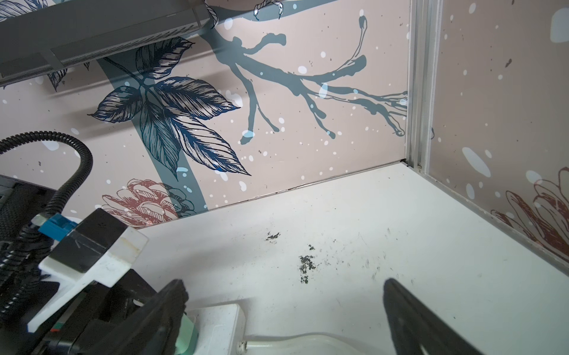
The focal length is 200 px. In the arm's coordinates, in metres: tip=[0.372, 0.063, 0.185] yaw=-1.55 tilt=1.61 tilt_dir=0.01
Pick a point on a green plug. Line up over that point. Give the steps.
Green plug: at (188, 335)
Where the gripper would land: below the image
Gap right in the image ≈ -0.127 m
Gap up in the image ≈ 0.060 m
Image right, in the arm's axes = (cos(yaw), sin(yaw)) = (cos(-1.55), sin(-1.55)) = (0.021, -1.000)
Image up, in the arm's axes = (-sin(yaw), cos(yaw)) = (1.000, 0.021)
Move = gap right × image right + gap up × image up = -0.127 × (0.021, -1.000) + 0.060 × (1.000, 0.021) = (0.057, 0.128) m
New position = tip + move = (0.372, 0.063) + (0.057, 0.128) = (0.429, 0.191) m
Distance to move = √(0.057² + 0.128²) = 0.140 m
Lined up before moving (within 0.02 m)? 0.140 ≥ 0.02, so no
